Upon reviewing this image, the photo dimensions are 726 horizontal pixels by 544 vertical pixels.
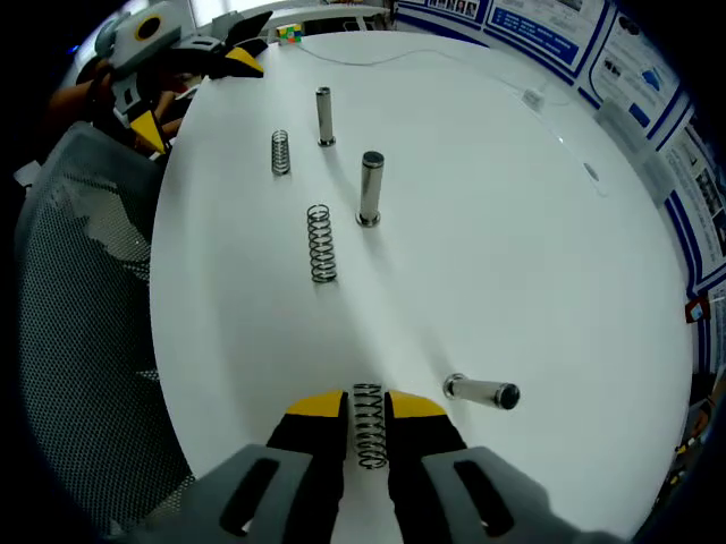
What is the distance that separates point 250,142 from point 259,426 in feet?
0.814

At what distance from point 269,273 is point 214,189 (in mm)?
107

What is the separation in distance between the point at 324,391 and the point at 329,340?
1.20 inches

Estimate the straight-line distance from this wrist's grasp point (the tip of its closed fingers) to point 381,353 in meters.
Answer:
0.022

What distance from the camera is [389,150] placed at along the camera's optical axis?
0.191m

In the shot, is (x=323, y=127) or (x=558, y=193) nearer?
(x=323, y=127)

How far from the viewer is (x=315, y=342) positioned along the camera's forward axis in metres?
0.134

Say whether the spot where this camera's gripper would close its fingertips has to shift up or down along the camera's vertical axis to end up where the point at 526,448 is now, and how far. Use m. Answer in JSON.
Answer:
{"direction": "down", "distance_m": 0.061}

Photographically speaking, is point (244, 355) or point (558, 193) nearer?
point (244, 355)

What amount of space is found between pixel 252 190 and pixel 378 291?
13.1cm

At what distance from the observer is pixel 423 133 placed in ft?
0.671

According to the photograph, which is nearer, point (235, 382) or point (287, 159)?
point (235, 382)

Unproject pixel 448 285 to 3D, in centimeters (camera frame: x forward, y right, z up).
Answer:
(15.0, 5.3, -0.3)

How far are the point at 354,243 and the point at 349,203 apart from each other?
3.4 centimetres

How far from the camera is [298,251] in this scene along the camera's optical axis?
153mm

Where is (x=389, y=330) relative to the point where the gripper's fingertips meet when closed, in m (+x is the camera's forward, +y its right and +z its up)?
(0.014, 0.009, 0.032)

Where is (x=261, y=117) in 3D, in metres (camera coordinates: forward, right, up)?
(0.209, -0.122, 0.188)

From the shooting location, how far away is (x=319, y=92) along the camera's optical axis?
0.136 meters

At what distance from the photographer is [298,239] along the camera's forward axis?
156 millimetres

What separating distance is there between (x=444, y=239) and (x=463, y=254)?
0.057ft

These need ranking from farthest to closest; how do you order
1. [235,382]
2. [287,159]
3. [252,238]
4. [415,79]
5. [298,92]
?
[415,79]
[298,92]
[287,159]
[252,238]
[235,382]

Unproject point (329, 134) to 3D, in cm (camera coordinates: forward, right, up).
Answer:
(18.0, -3.3, 12.8)

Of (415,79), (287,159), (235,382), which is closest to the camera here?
(235,382)

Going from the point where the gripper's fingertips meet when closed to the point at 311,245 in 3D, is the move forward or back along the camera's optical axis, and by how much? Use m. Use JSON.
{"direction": "forward", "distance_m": 0.029}

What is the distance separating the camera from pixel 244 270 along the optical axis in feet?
0.482

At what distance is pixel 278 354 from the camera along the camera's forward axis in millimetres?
130

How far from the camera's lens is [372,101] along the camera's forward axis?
22.4 centimetres
